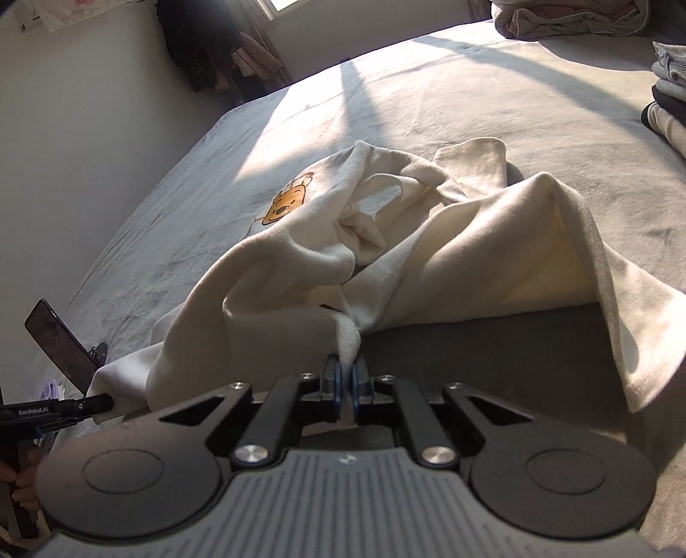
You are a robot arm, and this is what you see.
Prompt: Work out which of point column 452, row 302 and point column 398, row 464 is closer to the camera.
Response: Point column 398, row 464

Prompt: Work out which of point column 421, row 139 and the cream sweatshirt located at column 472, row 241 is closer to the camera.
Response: The cream sweatshirt located at column 472, row 241

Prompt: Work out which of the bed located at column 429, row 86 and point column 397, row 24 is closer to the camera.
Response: The bed located at column 429, row 86

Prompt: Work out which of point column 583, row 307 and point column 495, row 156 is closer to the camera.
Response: Point column 583, row 307

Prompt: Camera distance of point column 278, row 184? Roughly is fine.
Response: 486 mm

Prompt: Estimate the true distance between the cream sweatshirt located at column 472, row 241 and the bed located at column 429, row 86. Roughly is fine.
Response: 516 mm

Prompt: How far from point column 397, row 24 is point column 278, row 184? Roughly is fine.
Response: 2176 mm

